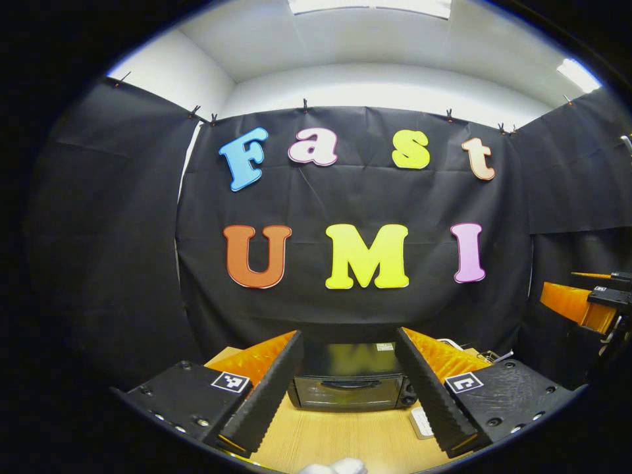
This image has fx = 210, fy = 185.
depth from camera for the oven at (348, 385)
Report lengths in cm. 37.3cm
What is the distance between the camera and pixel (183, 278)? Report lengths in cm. 87.8cm
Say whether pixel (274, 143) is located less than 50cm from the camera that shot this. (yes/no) no
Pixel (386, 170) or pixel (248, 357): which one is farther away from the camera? pixel (386, 170)
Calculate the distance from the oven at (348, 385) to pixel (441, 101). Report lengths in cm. 166.6cm
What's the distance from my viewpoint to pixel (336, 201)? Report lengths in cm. 88.9cm
